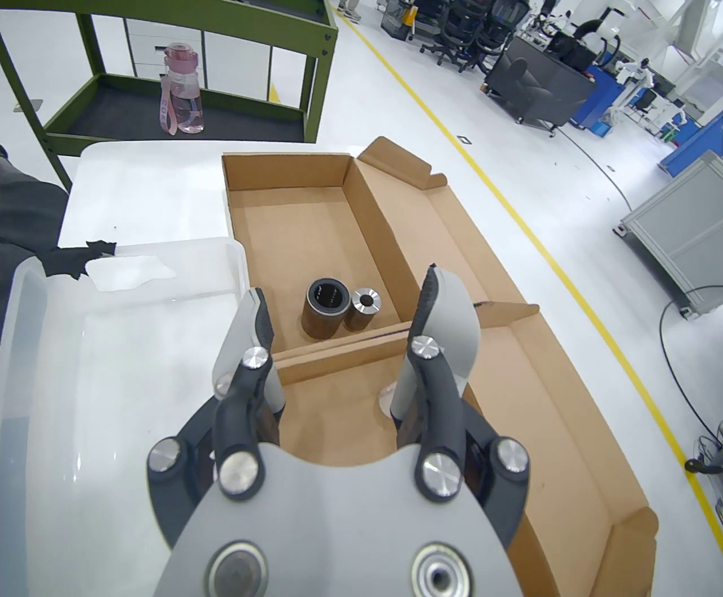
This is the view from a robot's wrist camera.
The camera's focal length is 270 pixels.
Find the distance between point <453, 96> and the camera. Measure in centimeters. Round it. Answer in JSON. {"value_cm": 273}
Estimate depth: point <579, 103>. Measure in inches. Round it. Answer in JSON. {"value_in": 113}
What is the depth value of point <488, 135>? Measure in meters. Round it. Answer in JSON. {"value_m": 2.42}
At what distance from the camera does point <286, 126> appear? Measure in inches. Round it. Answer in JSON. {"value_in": 36}
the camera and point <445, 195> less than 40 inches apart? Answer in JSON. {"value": true}
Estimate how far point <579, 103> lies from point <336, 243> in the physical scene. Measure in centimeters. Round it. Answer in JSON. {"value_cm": 415}
